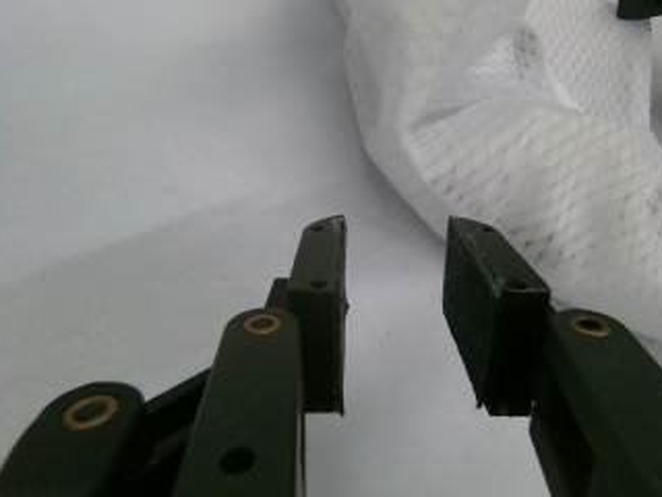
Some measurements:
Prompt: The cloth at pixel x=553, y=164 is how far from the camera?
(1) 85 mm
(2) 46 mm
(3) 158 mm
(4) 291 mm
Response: 3

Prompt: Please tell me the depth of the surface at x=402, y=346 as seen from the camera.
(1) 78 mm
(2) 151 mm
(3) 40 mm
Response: 2

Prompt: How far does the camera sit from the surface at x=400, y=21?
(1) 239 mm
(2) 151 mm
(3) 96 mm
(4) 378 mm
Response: 2

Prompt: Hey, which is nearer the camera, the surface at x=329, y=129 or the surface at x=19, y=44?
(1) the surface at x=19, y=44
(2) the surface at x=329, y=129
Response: 1

